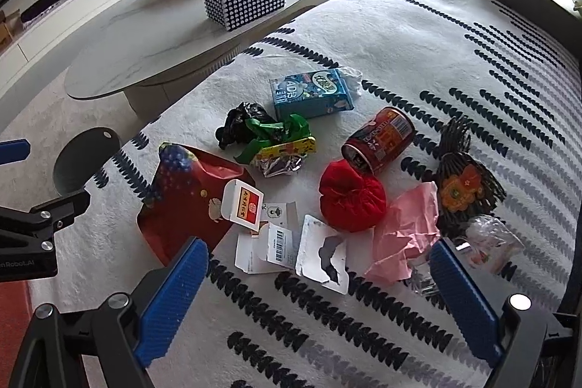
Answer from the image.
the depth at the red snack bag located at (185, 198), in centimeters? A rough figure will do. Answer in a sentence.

Relative to the camera, the red snack bag located at (185, 198) sits at a depth of 32 cm.

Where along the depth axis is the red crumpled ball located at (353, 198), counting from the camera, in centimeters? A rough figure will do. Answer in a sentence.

The camera is separated from the red crumpled ball located at (353, 198) by 35 cm.

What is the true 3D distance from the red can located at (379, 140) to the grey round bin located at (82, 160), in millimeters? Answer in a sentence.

Measured in 3D, the distance from the red can located at (379, 140) to the grey round bin located at (82, 160) is 777 mm.

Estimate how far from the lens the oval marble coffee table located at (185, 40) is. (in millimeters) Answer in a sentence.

The camera is separated from the oval marble coffee table located at (185, 40) by 619 mm.

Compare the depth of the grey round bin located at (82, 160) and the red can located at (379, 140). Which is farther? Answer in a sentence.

Out of the grey round bin located at (82, 160) and the red can located at (379, 140), the one further from the camera is the grey round bin.

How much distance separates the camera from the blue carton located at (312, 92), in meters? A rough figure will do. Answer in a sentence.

From the lens, the blue carton located at (312, 92) is about 0.43 m away.

